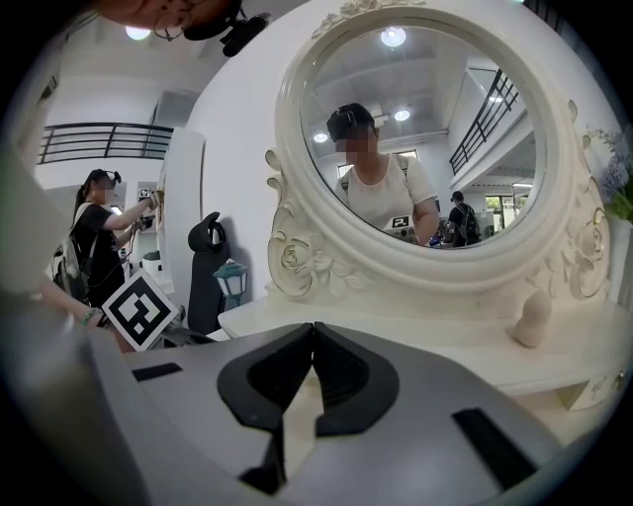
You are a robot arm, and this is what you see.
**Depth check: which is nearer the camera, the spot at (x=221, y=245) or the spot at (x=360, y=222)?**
The spot at (x=360, y=222)

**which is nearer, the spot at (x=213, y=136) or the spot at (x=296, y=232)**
The spot at (x=296, y=232)

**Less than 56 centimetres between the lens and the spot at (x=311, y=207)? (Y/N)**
Y

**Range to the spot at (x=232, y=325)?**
Approximately 21.1 centimetres

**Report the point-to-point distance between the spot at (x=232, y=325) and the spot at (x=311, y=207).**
Approximately 23.5 centimetres

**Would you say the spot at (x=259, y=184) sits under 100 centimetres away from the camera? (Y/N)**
Y

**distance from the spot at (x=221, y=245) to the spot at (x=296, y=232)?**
Approximately 41.7 centimetres

